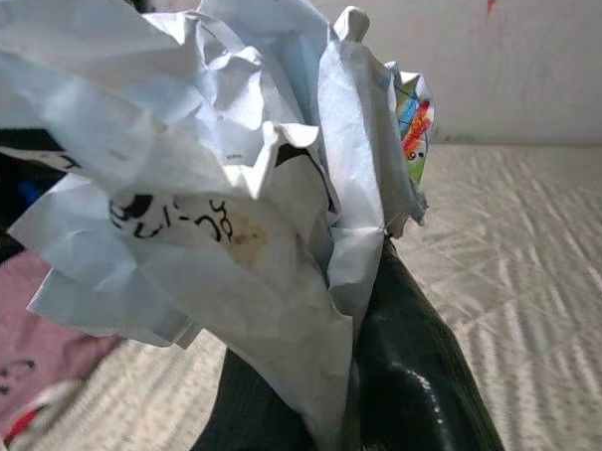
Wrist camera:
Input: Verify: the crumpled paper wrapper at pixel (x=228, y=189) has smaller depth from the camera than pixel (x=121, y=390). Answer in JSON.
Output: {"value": true}
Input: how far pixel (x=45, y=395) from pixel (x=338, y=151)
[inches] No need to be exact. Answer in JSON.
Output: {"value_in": 24}
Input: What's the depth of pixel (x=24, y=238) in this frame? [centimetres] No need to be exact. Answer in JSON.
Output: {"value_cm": 7}
